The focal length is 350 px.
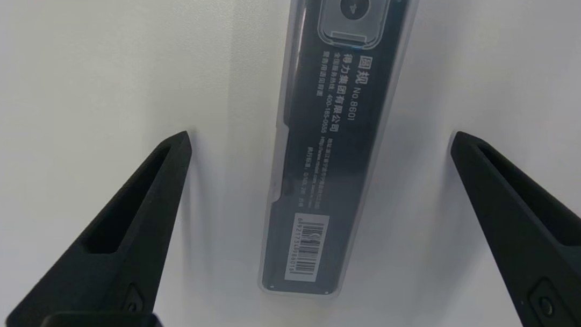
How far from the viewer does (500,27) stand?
11.5cm

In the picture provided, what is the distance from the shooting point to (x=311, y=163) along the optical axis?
0.125 m

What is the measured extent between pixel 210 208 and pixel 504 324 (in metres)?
0.170

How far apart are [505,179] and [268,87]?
0.268ft

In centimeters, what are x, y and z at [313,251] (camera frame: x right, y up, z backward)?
(0.9, -3.6, -14.3)

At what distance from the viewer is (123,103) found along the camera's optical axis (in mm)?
134

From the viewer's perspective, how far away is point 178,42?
4.85 inches

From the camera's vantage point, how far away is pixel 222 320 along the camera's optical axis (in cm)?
19.0

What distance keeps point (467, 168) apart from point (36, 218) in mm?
185

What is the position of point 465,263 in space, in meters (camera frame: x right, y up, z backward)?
(0.085, -0.048, -0.168)

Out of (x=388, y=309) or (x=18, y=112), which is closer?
(x=18, y=112)

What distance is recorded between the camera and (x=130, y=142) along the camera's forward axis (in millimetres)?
142

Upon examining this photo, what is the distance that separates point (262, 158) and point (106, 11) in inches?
3.04

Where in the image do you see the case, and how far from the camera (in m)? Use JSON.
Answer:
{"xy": [326, 149], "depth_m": 0.122}

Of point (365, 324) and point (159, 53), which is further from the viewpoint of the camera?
point (365, 324)

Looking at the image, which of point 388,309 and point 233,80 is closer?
point 233,80

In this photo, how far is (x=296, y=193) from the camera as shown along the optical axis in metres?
0.131

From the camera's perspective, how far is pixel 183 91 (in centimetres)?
13.1
